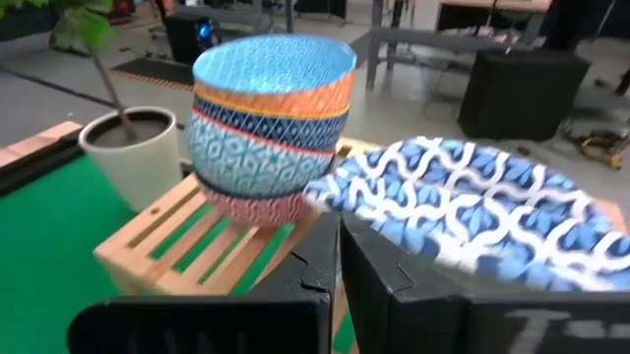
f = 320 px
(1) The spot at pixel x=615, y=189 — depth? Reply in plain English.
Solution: 182.9 cm or so.
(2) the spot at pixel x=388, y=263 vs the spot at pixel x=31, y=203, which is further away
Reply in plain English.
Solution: That would be the spot at pixel x=31, y=203.
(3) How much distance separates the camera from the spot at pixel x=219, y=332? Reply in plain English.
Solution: Maybe 3.5 cm.
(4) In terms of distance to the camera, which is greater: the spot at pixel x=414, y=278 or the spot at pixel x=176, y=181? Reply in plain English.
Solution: The spot at pixel x=176, y=181 is farther.
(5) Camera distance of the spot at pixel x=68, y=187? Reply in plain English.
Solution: Around 61.0 cm.
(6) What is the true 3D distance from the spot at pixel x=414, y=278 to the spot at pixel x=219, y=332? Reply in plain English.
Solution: They're about 4.3 cm apart.
